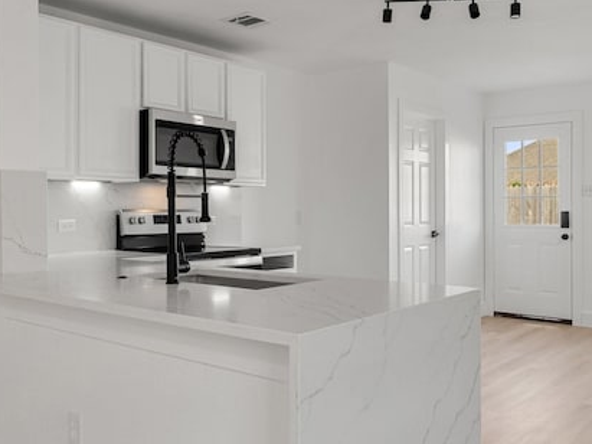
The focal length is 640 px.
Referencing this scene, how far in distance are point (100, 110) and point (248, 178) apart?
4.37 feet

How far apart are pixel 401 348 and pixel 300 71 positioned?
4196 millimetres

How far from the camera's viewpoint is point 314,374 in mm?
1509

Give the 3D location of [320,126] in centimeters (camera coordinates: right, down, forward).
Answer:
(22, -85, 570)

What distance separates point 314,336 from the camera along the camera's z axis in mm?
1495

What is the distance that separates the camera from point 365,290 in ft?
6.88

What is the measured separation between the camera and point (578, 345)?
18.0ft

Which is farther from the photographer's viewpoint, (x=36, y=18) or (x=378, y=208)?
(x=378, y=208)

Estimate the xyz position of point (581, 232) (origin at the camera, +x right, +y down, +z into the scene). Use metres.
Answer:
(2.77, 0.10, 6.32)

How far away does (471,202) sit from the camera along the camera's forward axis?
262 inches

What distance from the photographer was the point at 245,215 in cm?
519

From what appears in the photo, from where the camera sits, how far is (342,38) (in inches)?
178

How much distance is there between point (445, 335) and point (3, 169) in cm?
188

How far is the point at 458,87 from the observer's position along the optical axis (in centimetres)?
636

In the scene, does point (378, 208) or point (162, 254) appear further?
point (378, 208)

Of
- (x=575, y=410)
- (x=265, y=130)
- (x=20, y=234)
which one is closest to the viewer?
(x=20, y=234)

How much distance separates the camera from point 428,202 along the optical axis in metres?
6.04

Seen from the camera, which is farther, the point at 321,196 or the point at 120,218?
the point at 321,196

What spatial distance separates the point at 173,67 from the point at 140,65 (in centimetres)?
26

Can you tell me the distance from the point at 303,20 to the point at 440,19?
0.87m

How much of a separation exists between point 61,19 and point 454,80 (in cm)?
382

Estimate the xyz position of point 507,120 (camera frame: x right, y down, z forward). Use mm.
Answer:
(2201, -1058, 6727)

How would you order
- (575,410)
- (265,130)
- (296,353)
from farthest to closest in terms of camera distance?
(265,130)
(575,410)
(296,353)
